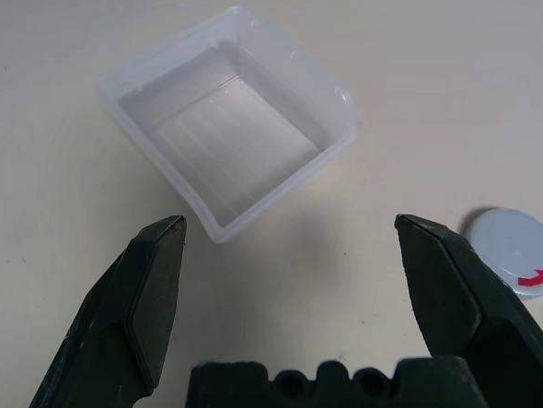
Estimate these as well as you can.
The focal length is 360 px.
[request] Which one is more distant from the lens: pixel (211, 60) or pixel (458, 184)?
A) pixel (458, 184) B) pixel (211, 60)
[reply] B
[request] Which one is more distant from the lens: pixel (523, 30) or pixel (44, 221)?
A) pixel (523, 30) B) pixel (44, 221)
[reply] A
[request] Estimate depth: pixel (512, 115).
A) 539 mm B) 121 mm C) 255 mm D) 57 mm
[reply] C
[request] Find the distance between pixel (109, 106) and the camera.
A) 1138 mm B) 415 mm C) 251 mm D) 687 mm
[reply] C
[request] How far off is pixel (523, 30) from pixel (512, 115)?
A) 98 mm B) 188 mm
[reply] A
